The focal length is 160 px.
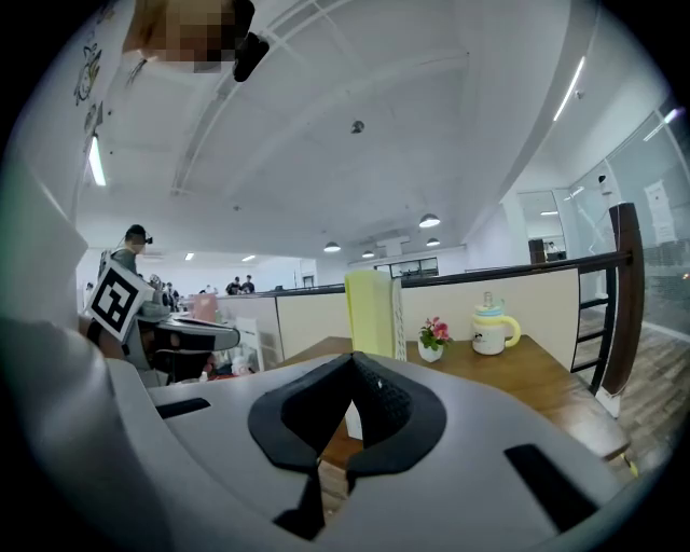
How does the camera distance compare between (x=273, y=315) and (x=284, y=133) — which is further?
(x=284, y=133)

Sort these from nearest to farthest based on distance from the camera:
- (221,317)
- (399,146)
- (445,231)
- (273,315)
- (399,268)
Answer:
(273,315) → (221,317) → (399,146) → (445,231) → (399,268)

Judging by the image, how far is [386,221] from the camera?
210.70 inches

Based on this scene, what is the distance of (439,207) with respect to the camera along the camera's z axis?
4436 millimetres

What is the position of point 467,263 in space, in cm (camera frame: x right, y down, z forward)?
(418.9, -42.8, 519.5)

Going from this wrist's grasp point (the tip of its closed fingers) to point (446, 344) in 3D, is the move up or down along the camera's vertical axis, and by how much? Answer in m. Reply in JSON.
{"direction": "down", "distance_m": 0.180}

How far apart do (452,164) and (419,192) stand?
3.762 feet

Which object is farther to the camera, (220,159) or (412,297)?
(220,159)

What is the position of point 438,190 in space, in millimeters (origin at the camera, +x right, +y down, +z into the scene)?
(2291, -2266, 3749)

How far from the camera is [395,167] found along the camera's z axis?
309.1 centimetres

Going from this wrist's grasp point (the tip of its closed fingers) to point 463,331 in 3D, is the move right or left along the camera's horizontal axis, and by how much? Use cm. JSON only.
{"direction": "right", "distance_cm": 49.0}

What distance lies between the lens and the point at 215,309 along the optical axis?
1.482m

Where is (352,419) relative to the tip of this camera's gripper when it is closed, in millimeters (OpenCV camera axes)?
(7, 221, 142)

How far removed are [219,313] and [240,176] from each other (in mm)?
2930

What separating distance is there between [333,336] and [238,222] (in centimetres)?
454.3

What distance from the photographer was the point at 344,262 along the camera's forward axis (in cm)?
714.1

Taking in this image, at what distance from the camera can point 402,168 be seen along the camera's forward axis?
10.224 ft

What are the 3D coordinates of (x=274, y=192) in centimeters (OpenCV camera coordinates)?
(-183.2, -195.9, 338.6)

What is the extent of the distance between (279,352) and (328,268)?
5.682 m

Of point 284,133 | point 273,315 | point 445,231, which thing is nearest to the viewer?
point 273,315

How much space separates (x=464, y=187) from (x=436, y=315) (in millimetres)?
4131

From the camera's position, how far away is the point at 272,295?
1208 mm

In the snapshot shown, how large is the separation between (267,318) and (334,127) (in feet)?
9.699

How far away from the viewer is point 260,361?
1.072 meters

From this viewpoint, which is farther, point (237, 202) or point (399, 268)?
point (399, 268)

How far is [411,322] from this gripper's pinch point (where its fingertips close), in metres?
0.697

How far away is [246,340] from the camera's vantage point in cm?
115.3
